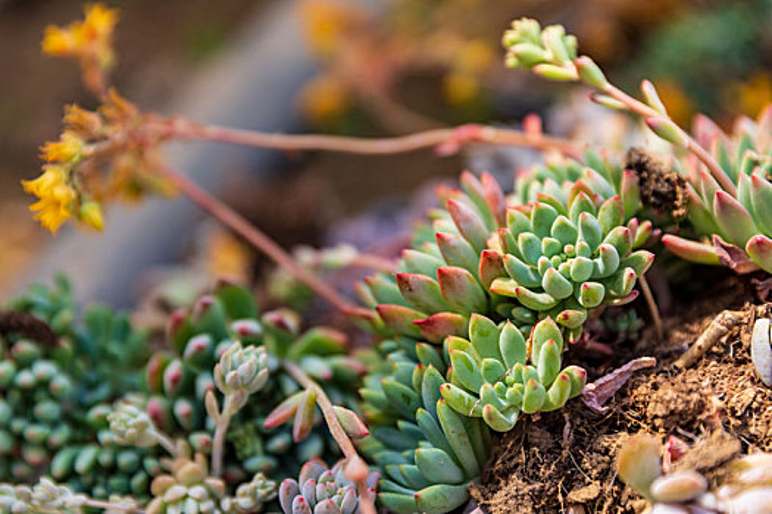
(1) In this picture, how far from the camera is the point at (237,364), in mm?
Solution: 271
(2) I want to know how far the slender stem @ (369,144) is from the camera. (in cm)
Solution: 33.1
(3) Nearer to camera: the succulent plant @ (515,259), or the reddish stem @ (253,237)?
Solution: succulent plant
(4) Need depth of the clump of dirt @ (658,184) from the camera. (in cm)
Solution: 26.8
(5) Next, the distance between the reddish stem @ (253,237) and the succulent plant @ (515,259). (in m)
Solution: 0.105
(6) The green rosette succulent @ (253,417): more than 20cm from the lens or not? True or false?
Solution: True.
